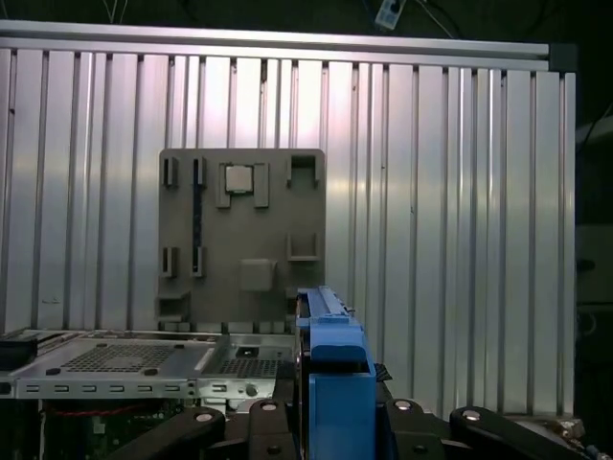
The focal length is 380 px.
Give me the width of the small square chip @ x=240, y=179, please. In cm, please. Around 3.3 cm across.
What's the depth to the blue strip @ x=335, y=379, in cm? It's 11.8 cm away.
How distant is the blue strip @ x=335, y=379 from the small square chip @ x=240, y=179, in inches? They're about 15.0 in apart.
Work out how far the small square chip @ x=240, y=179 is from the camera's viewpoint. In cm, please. Depth: 47.1 cm.
